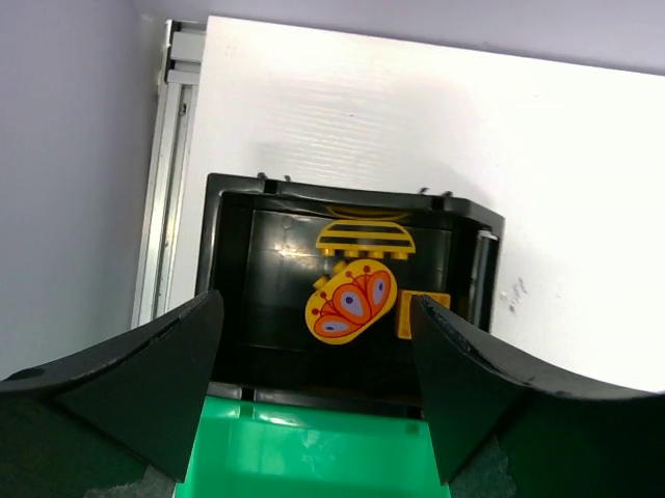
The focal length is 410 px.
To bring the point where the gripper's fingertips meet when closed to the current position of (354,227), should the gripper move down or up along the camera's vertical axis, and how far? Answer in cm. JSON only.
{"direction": "up", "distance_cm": 3.3}

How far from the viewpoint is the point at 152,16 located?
11.92 inches

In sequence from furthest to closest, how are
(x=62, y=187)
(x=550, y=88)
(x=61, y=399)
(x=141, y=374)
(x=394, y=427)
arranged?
(x=550, y=88), (x=62, y=187), (x=394, y=427), (x=141, y=374), (x=61, y=399)

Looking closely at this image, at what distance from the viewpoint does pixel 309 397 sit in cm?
21.5

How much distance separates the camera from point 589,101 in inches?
11.44

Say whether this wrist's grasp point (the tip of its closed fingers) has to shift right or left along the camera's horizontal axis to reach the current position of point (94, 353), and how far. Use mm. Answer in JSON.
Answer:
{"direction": "left", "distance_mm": 46}

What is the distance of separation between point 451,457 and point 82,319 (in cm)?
26.5

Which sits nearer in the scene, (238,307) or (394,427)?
(394,427)

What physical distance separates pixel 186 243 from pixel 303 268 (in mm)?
87

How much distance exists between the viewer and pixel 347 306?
254 millimetres

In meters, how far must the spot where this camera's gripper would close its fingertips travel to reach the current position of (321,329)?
0.111

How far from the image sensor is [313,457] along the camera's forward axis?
11.47 inches

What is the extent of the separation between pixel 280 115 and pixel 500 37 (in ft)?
0.532

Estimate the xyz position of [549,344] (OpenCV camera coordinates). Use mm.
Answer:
(158, 68, 292)

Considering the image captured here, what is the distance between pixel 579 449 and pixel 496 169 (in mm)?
268

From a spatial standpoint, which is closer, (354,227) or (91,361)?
(91,361)

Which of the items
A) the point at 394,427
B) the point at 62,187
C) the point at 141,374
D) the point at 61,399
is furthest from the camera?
the point at 62,187

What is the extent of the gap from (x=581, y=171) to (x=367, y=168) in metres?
0.155

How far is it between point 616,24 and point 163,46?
0.311 m

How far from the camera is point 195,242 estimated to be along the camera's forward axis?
0.293 metres

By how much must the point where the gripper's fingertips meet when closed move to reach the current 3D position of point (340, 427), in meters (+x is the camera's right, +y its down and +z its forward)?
(0.011, 0.077, 0.067)

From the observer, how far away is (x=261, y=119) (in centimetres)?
29.3

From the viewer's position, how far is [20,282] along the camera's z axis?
219 mm

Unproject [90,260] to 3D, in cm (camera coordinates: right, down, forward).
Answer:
(-16.5, 0.6, 27.7)

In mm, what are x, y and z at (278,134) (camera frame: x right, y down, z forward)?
(-38, -85, 293)

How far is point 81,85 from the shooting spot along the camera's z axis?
0.245 metres

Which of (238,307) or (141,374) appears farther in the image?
(238,307)
